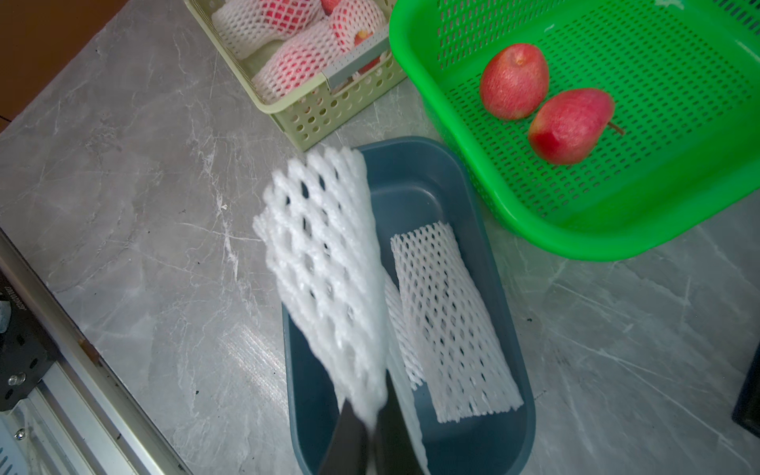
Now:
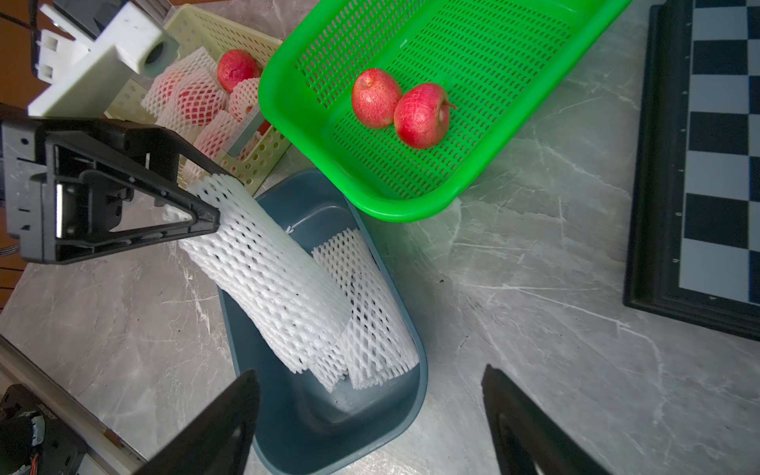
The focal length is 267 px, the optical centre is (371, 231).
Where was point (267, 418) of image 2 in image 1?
[308, 413]
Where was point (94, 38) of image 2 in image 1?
out of view
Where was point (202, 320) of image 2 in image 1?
[230, 261]
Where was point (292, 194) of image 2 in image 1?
[387, 160]
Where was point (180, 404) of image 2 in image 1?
[185, 347]
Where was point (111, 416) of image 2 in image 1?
[95, 330]
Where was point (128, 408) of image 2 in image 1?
[119, 329]
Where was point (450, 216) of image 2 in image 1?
hidden
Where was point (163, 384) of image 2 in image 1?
[167, 317]
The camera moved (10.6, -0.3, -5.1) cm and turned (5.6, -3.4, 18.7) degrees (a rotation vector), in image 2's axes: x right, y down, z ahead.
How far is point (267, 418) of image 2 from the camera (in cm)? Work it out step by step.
In image 1: (308, 413)
Lens distortion: small, but non-square pixels can throw off triangulation
Depth: about 24.3 cm
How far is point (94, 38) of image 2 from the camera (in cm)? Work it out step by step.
In image 1: out of view, so can't triangulate
Depth: about 16.1 cm
